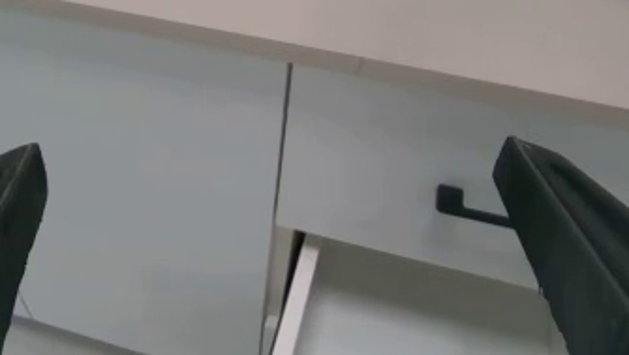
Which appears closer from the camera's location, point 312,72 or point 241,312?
point 312,72

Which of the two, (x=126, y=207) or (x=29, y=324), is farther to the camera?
(x=29, y=324)

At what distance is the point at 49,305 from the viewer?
84.0cm

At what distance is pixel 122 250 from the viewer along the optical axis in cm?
69.5

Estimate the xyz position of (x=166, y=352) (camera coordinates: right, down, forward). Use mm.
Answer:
(-215, 251, 863)

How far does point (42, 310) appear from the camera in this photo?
2.816 ft

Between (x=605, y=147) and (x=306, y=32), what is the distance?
0.21 meters

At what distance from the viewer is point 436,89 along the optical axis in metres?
0.41

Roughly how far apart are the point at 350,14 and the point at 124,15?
0.502 ft

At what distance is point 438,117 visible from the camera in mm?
446

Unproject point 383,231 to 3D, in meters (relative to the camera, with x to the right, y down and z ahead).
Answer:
(0.059, 0.048, 0.563)

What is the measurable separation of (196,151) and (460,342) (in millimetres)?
414

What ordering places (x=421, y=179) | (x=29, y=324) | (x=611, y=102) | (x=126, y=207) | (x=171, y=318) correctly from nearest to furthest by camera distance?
1. (x=611, y=102)
2. (x=421, y=179)
3. (x=126, y=207)
4. (x=171, y=318)
5. (x=29, y=324)

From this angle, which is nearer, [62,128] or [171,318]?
[62,128]

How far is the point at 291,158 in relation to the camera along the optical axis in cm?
52.0

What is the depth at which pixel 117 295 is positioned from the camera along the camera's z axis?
774 millimetres

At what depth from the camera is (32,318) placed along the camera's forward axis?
888 millimetres

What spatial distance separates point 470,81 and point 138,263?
1.517ft

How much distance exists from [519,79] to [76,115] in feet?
1.18

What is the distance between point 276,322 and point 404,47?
0.43 metres

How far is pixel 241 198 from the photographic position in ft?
1.91

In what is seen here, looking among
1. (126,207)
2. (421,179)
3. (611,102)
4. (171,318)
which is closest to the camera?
(611,102)

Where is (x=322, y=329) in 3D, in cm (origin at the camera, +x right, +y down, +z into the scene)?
(0.6, 18.0, 73.7)
